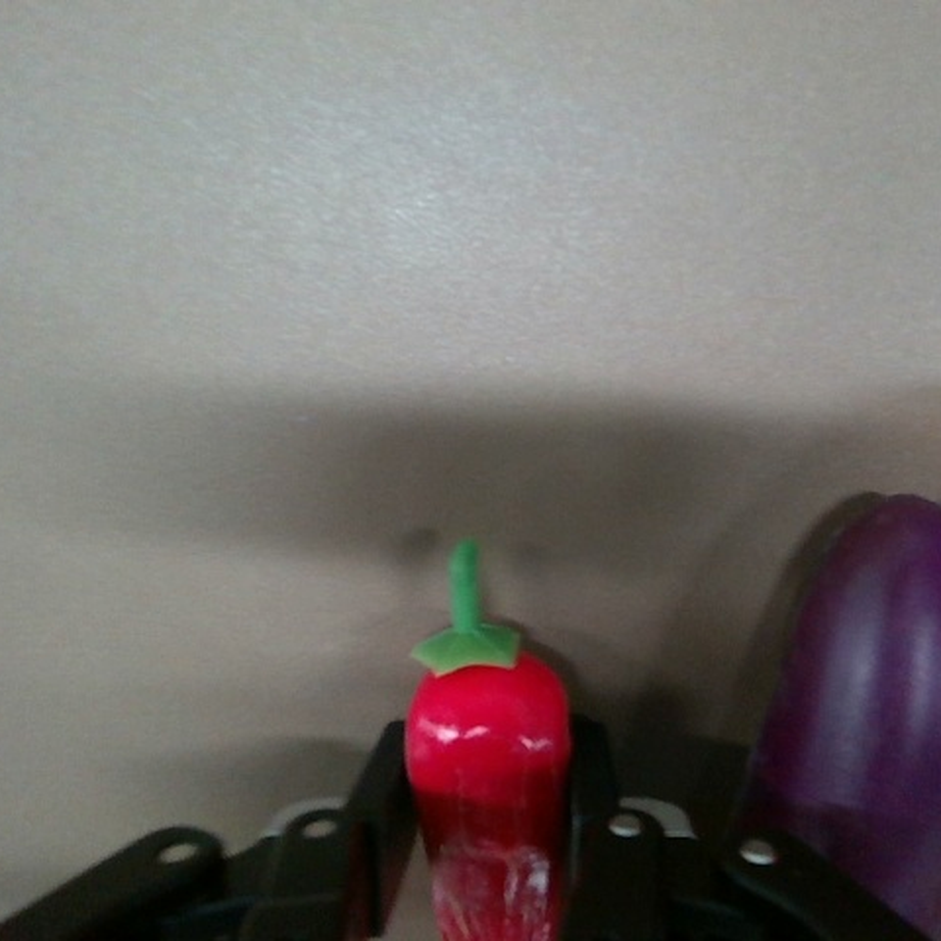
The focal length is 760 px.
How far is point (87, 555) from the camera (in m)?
0.140
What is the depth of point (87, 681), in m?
0.144
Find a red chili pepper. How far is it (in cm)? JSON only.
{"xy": [487, 720], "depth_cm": 12.9}
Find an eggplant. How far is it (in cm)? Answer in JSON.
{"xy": [875, 755], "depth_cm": 12.1}
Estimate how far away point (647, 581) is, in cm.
14.7
